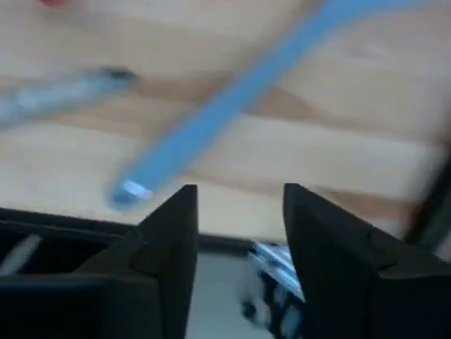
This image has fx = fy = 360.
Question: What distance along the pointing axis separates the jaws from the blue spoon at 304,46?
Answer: 10.3 centimeters from the fingertips.

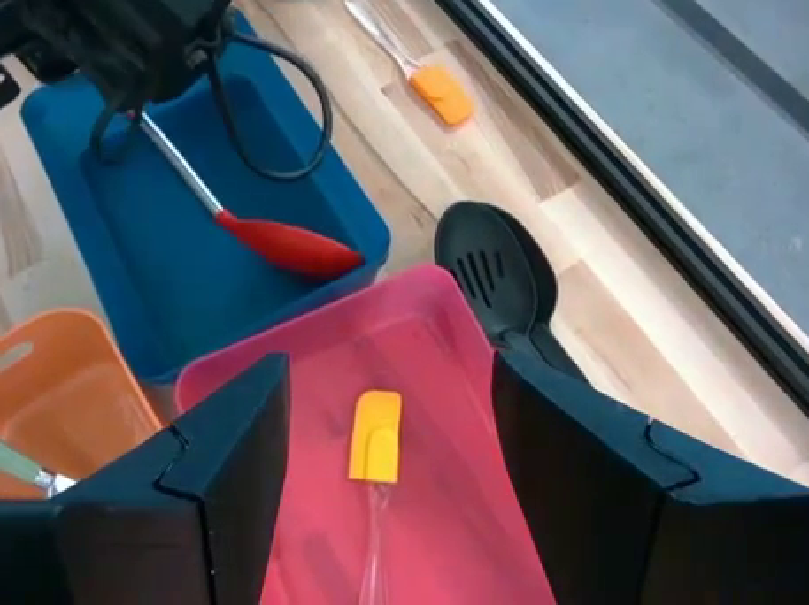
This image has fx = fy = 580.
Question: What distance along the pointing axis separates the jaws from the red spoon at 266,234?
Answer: 31.0 centimeters from the fingertips.

